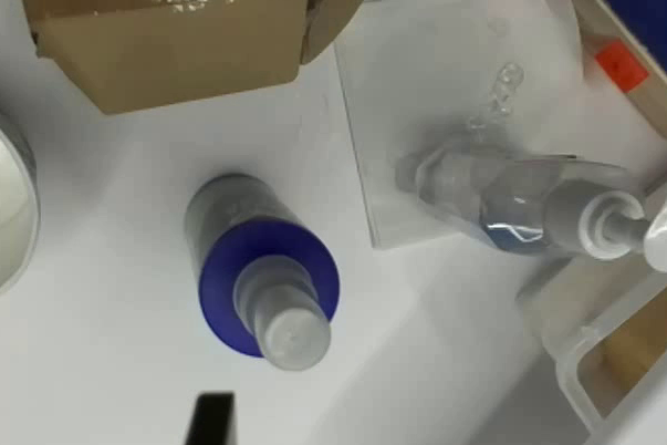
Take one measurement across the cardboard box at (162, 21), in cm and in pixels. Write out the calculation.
Real size ~ 13.9 cm
Endpoints: (28, 21), (348, 21)
Apparent size = 348 - 28 = 320 px
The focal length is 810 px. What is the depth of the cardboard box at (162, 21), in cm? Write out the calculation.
Depth = focal length * real size / apparent size = 810 * 13.9 / 320 = 35.2 cm
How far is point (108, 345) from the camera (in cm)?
43.1
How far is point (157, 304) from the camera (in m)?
0.43
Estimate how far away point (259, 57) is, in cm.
35.1
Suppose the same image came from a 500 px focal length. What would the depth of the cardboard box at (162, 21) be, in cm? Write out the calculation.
Depth = focal length * real size / apparent size = 500 * 13.9 / 320 = 21.7 cm
